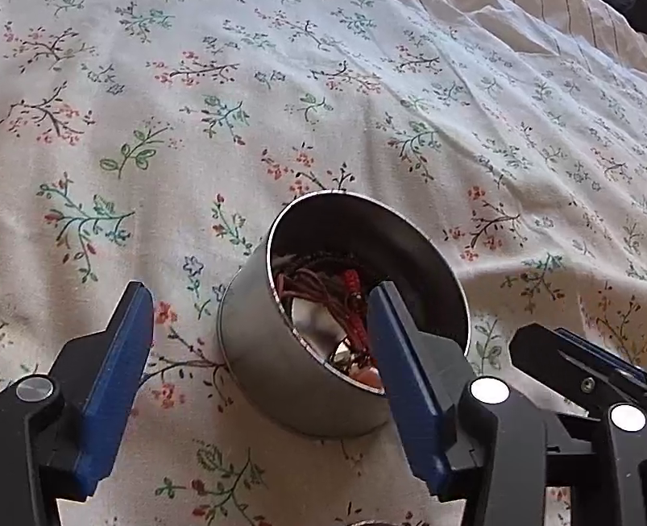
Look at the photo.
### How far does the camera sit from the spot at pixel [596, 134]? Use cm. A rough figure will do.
44cm

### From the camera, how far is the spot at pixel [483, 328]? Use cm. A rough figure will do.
27cm

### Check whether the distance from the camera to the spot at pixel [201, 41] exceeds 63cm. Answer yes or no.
no

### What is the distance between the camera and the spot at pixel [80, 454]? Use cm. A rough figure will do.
7cm

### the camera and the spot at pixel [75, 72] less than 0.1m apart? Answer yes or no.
no

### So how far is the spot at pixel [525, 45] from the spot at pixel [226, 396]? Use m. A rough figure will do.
0.59m

